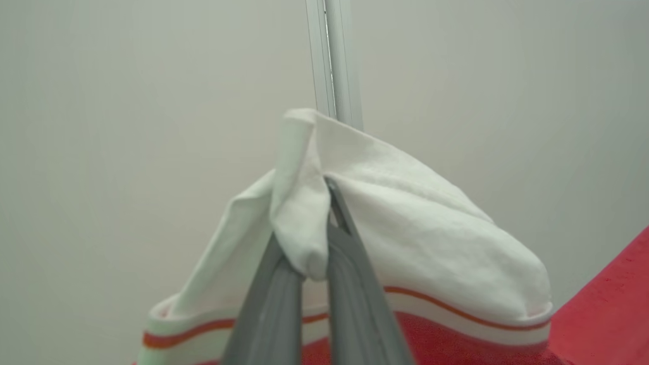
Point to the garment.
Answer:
[473, 353]

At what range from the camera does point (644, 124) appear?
642 mm

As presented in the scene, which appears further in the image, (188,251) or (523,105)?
(523,105)

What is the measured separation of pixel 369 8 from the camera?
0.446 metres

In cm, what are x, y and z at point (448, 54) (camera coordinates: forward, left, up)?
(48.0, -19.7, 20.4)

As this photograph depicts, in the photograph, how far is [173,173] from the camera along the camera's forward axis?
0.365 m

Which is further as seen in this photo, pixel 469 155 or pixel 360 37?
pixel 469 155

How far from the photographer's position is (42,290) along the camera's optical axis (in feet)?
1.034

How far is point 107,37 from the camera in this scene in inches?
13.62

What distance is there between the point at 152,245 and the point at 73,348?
0.425ft

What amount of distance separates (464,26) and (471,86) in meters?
0.099

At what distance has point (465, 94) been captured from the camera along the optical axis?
491 mm

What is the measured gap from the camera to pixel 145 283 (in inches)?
13.60

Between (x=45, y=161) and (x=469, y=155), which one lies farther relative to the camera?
(x=469, y=155)

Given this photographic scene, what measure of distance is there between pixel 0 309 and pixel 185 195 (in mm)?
213

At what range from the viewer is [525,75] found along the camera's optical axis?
52.7 cm

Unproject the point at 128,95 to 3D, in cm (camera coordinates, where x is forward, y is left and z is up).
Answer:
(35.3, 23.1, 10.3)

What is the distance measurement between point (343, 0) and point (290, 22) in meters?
0.090
